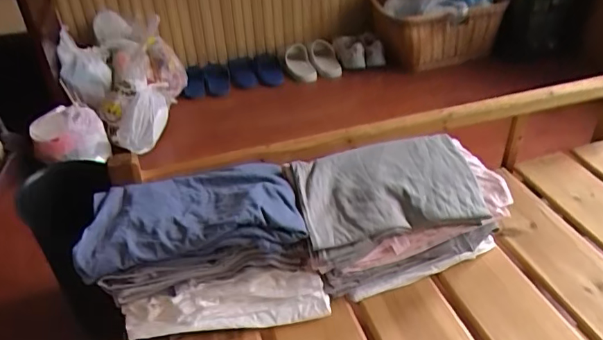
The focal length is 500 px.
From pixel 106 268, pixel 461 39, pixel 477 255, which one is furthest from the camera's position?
pixel 461 39

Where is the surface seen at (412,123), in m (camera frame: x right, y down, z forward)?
(0.192, -0.079, 0.864)

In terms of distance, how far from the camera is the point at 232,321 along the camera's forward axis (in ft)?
2.11

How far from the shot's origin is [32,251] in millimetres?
1362

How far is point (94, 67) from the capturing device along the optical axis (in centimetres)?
171.5

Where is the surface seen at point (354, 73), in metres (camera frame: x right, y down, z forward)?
(0.232, -0.419, 2.188)

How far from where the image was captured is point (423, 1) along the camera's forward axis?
90.33 inches

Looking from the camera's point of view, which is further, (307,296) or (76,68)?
(76,68)

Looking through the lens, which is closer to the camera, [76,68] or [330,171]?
[330,171]

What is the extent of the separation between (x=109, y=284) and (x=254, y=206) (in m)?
0.20

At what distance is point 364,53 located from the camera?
2.21 metres

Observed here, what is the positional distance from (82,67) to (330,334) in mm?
1436

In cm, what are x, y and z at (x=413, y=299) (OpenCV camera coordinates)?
(15.4, 17.8, 69.0)

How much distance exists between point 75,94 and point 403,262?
4.469 feet

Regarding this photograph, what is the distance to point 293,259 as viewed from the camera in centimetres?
64.8

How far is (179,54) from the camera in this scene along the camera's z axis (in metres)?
2.00

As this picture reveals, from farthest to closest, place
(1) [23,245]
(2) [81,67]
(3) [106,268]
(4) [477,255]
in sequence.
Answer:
(2) [81,67] > (1) [23,245] > (4) [477,255] > (3) [106,268]

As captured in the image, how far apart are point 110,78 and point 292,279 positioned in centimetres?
136.3

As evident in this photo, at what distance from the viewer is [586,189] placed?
888 mm

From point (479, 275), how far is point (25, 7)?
156.2 cm

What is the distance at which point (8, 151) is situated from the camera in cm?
156.4

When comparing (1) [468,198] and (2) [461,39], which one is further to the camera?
(2) [461,39]

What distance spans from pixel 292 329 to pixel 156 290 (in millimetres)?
181
